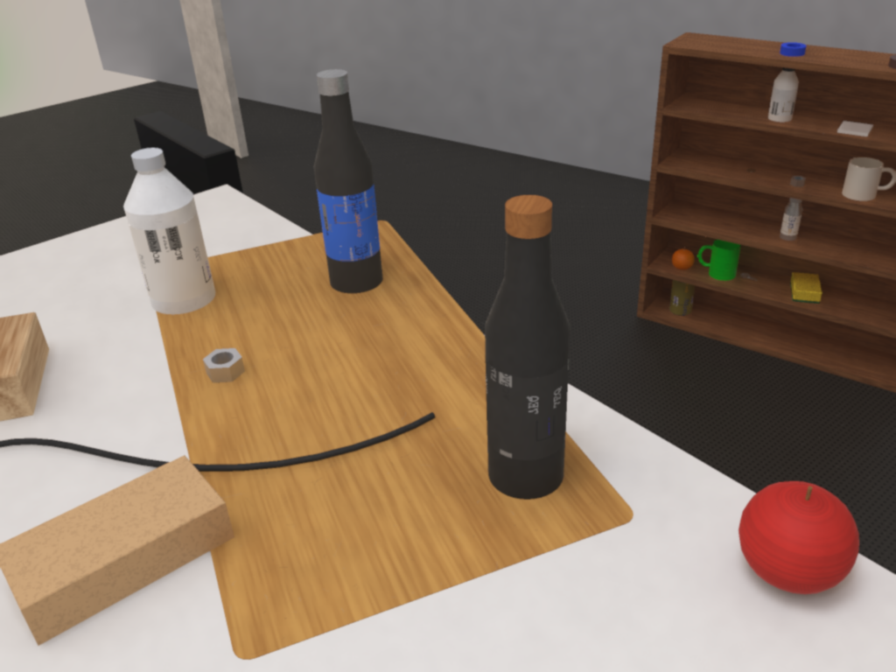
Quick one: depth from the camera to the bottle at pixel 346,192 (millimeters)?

843

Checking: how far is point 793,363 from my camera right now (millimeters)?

2297

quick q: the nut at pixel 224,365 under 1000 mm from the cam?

yes

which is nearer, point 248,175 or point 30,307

point 30,307

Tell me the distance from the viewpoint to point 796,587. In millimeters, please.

523

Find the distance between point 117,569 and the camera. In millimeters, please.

554

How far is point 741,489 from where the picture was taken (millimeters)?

631

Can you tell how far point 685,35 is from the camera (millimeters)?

2171

